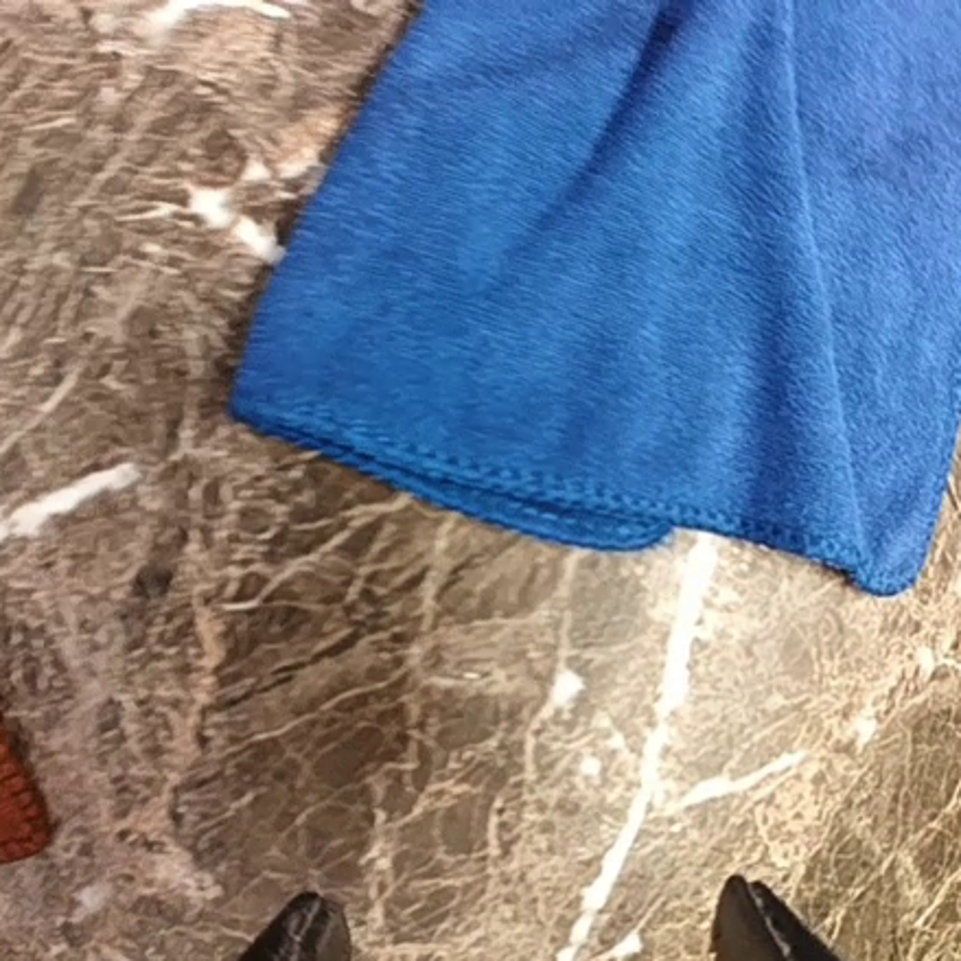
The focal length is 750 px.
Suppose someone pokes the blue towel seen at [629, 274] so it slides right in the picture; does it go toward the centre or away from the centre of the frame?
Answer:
away from the centre
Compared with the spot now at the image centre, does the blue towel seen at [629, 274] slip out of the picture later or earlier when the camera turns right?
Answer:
later
